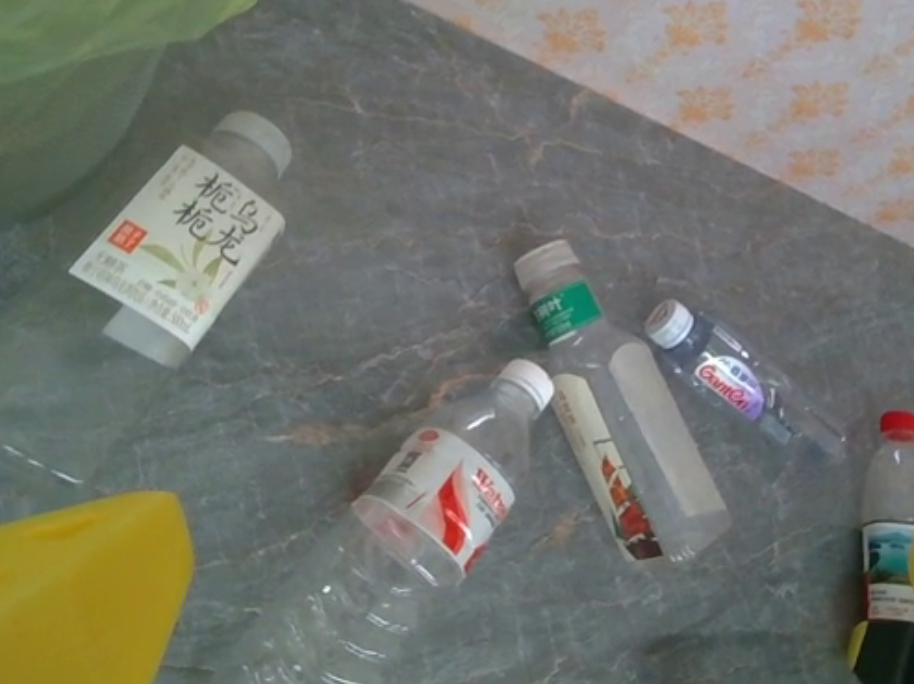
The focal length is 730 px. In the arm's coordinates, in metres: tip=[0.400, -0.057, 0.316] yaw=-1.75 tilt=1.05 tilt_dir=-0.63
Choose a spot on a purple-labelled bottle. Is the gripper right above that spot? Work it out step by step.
Purple-labelled bottle: pixel (707, 353)
Where the gripper would land: (138, 581)
Error right in the image ~ 0.313 m
Error up in the image ~ 0.148 m
Image right, in the arm's axes = (cos(yaw), sin(yaw)) = (cos(-1.75), sin(-1.75)) = (-0.178, -0.984)
Image up, in the arm's axes = (-sin(yaw), cos(yaw)) = (0.984, -0.178)
Move = error right * image right + error up * image up = 0.313 * (-0.178, -0.984) + 0.148 * (0.984, -0.178) = (0.090, -0.334) m
Target = tip + move = (0.400, -0.057) + (0.090, -0.334) = (0.490, -0.391) m
Length of the move = sqrt(0.090**2 + (-0.334)**2) = 0.346 m
Lined up (within 0.02 m)? 0.346 >= 0.02, so no
